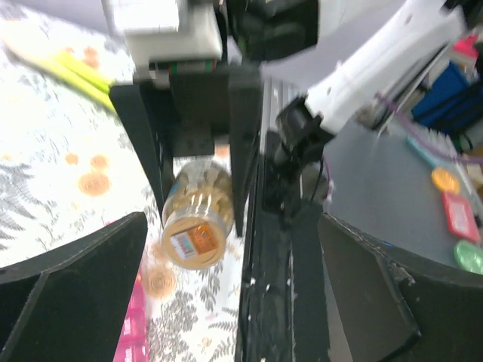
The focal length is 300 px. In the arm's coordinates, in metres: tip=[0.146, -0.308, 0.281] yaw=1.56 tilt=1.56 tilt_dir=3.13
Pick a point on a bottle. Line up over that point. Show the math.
Bottle: pixel (198, 205)
Where the gripper would land: (212, 254)
Error right in the image ≈ -0.013 m
Error up in the image ≈ 0.024 m
Image right, in the arm's axes = (cos(yaw), sin(yaw)) = (cos(1.56), sin(1.56)) = (0.011, 1.000)
Image up, in the arm's axes = (-sin(yaw), cos(yaw)) = (-1.000, 0.011)
Move = error right × image right + error up × image up = -0.013 × (0.011, 1.000) + 0.024 × (-1.000, 0.011) = (-0.024, -0.013) m
Target = tip + move = (0.146, -0.308) + (-0.024, -0.013) = (0.122, -0.321) m
Length of the move = √((-0.024)² + (-0.013)²) = 0.027 m
Lined up to begin with (within 0.02 m)? 0.027 ≥ 0.02, so no
